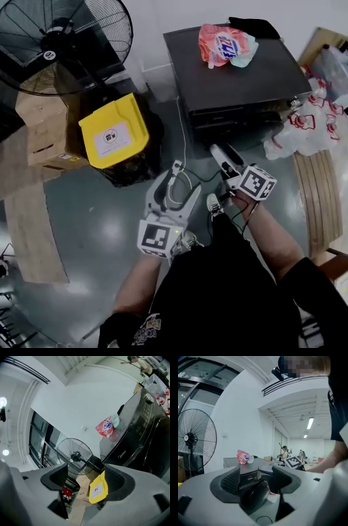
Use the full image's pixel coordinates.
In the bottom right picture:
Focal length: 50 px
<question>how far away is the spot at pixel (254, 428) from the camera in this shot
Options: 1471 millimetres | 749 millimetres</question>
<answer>1471 millimetres</answer>
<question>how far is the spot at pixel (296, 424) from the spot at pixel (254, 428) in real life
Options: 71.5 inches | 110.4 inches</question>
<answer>110.4 inches</answer>
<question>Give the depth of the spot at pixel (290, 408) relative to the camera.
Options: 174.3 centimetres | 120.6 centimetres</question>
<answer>174.3 centimetres</answer>
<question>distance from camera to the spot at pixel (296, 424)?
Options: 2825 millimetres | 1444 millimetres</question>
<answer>2825 millimetres</answer>
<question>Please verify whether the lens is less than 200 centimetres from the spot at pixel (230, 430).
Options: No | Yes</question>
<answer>Yes</answer>
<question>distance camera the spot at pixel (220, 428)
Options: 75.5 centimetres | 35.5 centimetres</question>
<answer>75.5 centimetres</answer>
